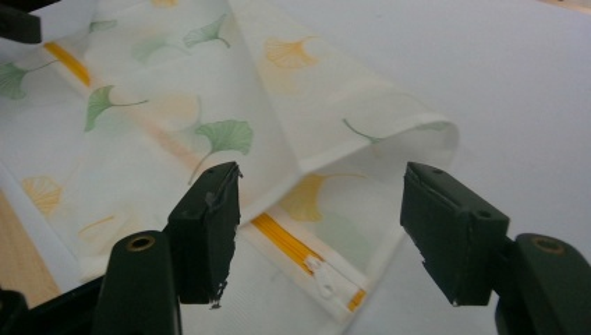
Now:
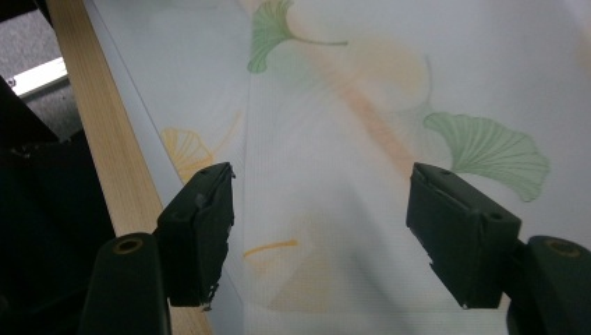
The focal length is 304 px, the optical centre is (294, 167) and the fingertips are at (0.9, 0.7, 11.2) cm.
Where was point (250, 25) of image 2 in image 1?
[86, 105]
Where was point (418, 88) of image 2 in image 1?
[192, 114]
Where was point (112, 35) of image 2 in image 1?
out of view
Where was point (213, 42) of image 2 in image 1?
[60, 121]
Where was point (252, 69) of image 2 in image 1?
[87, 129]
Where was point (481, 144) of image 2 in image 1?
[226, 133]
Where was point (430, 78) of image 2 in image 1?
[200, 107]
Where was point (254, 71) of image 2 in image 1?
[87, 130]
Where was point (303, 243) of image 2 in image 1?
[119, 217]
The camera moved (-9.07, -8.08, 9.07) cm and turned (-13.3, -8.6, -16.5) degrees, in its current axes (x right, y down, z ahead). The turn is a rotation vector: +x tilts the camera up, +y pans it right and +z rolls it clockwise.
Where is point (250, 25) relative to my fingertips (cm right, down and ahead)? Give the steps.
In image 1: (86, 105)
Lens distortion: small
Without the rotation = (86, 105) rotated by (13.3, 8.6, 16.5) degrees = (166, -17)
Shift in x = 166 − 250 = -84 px
Pixels from centre = 166 − 294 = -128 px
Depth = (focal length × move right − pixels from centre × move ahead) / shift = (304 × (-9.07) − (-128) × 9.07) / (-84) = (-2757.28 − (-1160.96)) / (-84) = -1596.32 / (-84) = 19.0 cm
Right of the camera = (x − centre x) × depth / focal length = (250 − 294) × 19.0 / 304 = -2.8 cm
Down from the camera = (y − centre y) × depth / focal length = (25 − 167) × 19.0 / 304 = -8.9 cm
From the fingertips = (right, down, depth) − fingertips = (-2.8, -8.9, 19.0) − (0.9, 0.7, 11.2) = (-3.7, -9.6, 7.8) cm
Between the fingers? no
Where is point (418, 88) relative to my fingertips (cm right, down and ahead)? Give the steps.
In image 1: (192, 114)
Lens distortion: small
Without the rotation = (192, 114) rotated by (13.3, 8.6, 16.5) degrees = (264, 19)
Shift in x = 264 − 418 = -154 px
Pixels from centre = 264 − 294 = -30 px
Depth = (focal length × move right − pixels from centre × move ahead) / shift = (304 × (-9.07) − (-30) × 9.07) / (-154) = (-2757.28 − (-272.1)) / (-154) = -2485.18 / (-154) = 16.1 cm
Right of the camera = (x − centre x) × depth / focal length = (418 − 294) × 16.1 / 304 = 6.6 cm
Down from the camera = (y − centre y) × depth / focal length = (88 − 167) × 16.1 / 304 = -4.2 cm
From the fingertips = (right, down, depth) − fingertips = (6.6, -4.2, 16.1) − (0.9, 0.7, 11.2) = (5.7, -4.9, 4.9) cm
Between the fingers? no
